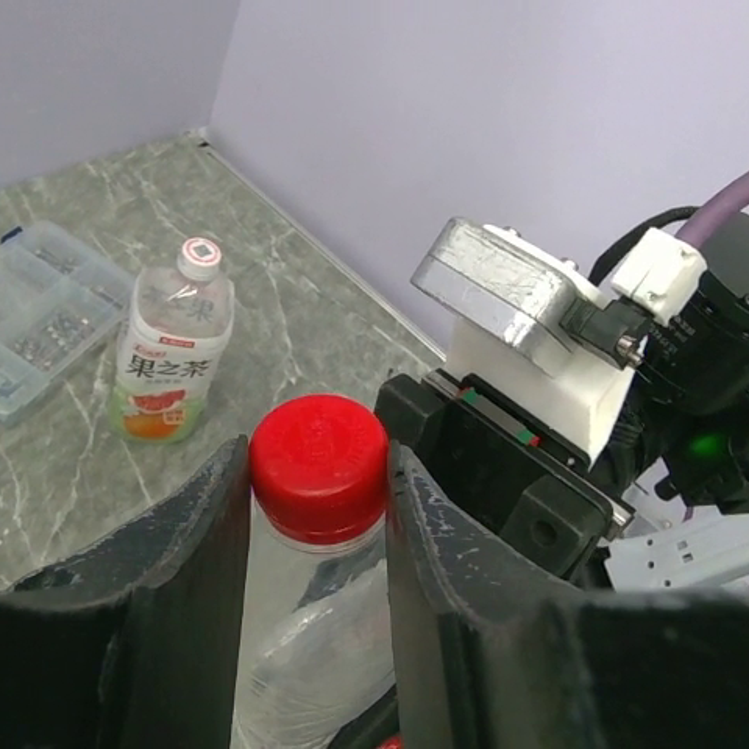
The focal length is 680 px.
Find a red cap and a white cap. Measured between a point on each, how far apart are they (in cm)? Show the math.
Red cap: at (319, 437), depth ≈ 14.5 cm
White cap: at (200, 253), depth ≈ 50.2 cm
Difference in the image plane ≈ 15.0 cm
Depth difference = 50.2 - 14.5 = 35.7 cm
Straight-line distance = √(difference in the image plane² + depth difference²) = √(15.0² + 35.7²) = 38.7 cm
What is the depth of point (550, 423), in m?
0.211
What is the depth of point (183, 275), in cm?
50.3
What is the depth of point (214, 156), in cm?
94.2
